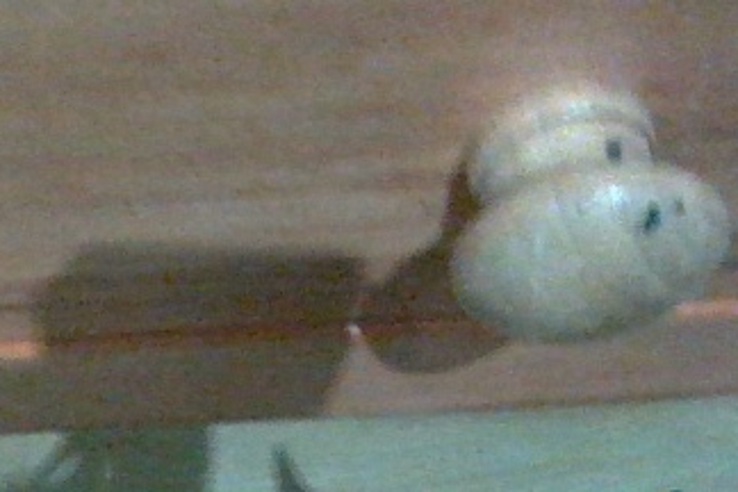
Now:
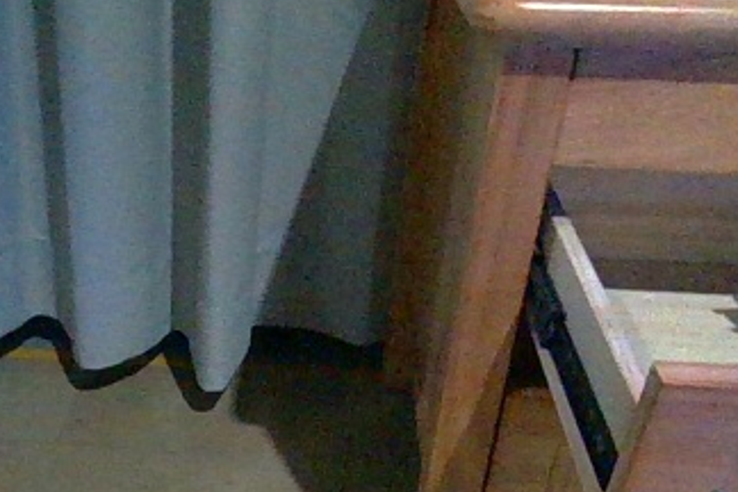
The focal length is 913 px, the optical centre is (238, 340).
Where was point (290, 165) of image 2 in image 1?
out of view
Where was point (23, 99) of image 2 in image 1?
out of view
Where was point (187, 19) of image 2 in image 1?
out of view
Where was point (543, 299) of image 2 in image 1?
out of view
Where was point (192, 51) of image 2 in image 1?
out of view
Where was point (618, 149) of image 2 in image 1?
out of view
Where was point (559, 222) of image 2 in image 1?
out of view
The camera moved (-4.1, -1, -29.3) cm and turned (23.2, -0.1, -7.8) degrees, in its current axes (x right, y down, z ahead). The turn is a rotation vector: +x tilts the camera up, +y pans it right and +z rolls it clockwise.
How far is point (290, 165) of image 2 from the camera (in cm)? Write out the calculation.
Match in image 1: out of view, so can't triangulate
Estimated depth ~ 90.0 cm
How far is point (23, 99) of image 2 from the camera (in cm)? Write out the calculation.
Match in image 1: out of view, so can't triangulate
Estimated depth ~ 86.5 cm
